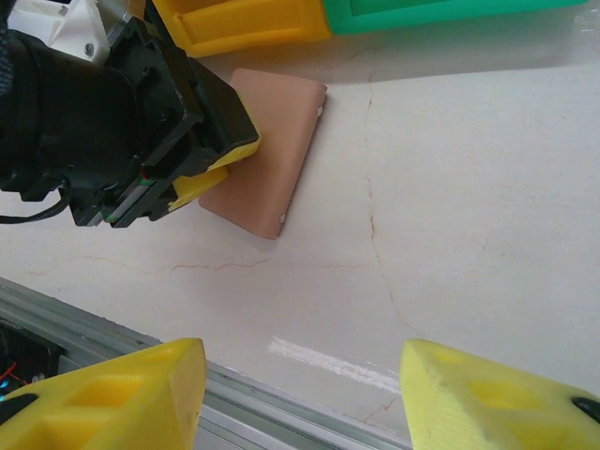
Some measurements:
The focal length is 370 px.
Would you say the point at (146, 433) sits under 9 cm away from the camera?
yep
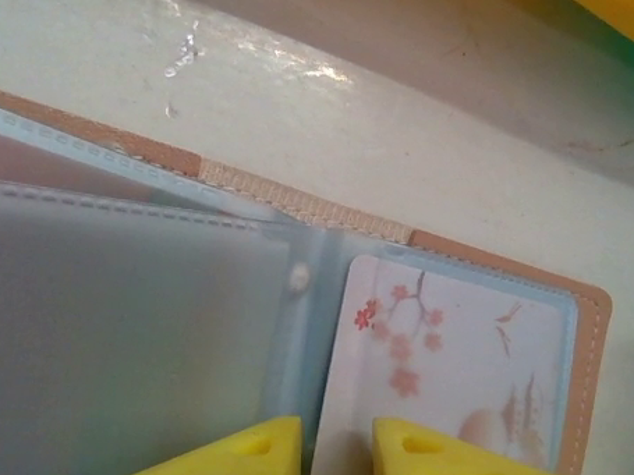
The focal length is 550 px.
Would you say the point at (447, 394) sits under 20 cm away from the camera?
yep
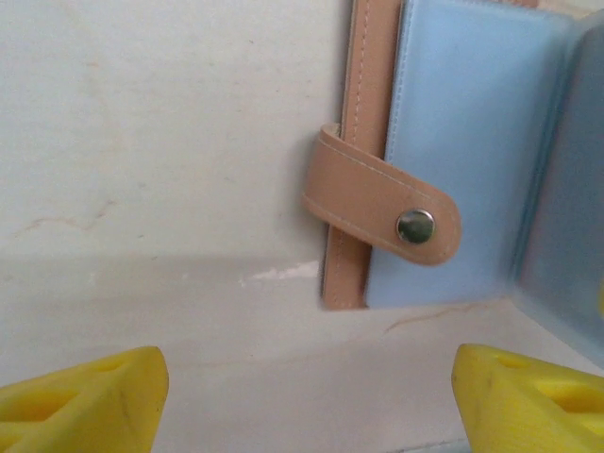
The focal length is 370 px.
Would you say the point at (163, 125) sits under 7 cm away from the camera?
nope
